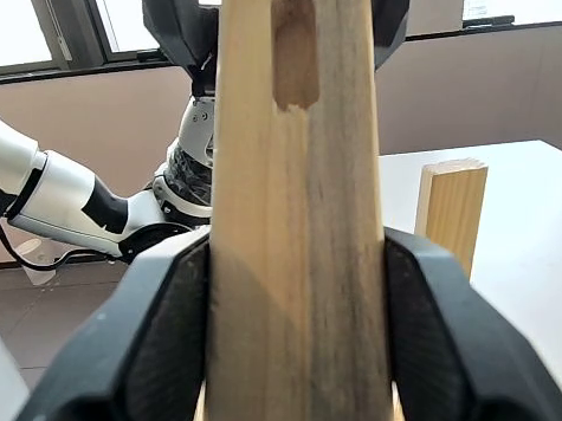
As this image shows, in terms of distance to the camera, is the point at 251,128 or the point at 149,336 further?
the point at 251,128

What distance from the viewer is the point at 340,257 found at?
0.081m

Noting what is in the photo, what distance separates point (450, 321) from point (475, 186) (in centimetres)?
17.6

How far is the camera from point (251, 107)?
9.2cm

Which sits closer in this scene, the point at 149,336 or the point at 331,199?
the point at 149,336

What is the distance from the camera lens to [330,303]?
79 millimetres

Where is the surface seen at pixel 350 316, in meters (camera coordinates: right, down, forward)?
(0.015, 0.023, 0.078)

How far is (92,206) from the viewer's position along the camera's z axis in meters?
0.331

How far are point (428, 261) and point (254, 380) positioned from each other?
45 mm

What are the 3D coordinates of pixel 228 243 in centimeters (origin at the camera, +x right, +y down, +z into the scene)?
(-1.2, 0.8, 8.6)

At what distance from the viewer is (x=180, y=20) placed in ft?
0.486

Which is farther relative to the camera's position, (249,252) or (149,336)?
(249,252)

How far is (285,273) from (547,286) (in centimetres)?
47.2

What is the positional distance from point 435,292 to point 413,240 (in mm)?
22

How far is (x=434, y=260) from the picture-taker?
0.233ft

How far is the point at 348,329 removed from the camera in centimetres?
7.8

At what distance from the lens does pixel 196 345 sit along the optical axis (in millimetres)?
81

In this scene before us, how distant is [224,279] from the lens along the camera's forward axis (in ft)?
0.279

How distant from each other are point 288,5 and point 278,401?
0.315 ft

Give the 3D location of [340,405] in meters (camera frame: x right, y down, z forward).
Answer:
(0.013, 0.041, 0.075)

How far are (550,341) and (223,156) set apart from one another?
0.419 meters
